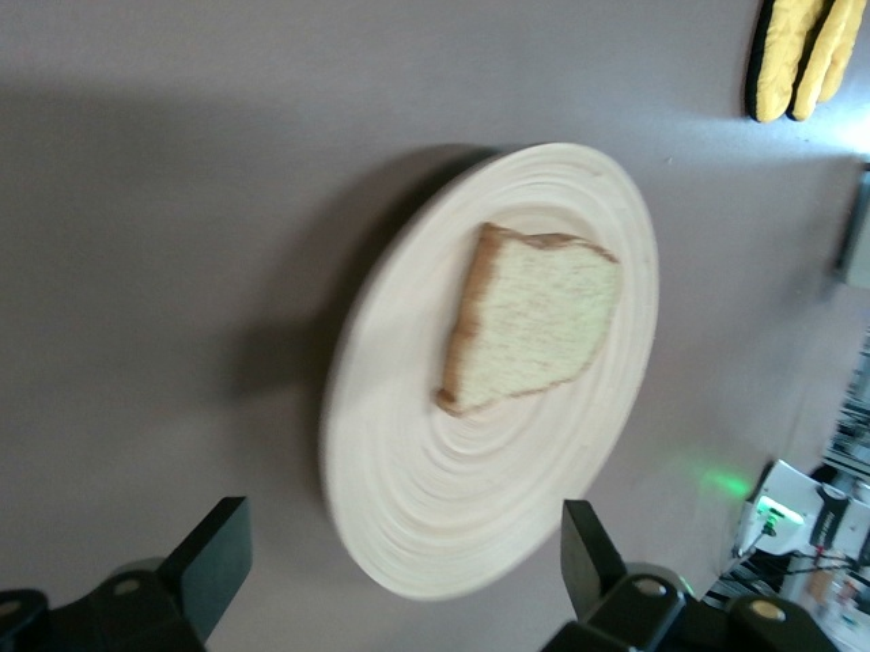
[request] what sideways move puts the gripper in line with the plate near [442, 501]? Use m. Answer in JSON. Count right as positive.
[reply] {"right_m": 0.012}
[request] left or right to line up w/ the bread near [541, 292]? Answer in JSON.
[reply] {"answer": "right"}
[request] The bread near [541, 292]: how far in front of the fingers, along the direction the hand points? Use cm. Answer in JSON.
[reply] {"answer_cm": 17.4}
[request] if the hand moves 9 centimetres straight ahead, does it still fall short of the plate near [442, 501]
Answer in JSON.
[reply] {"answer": true}
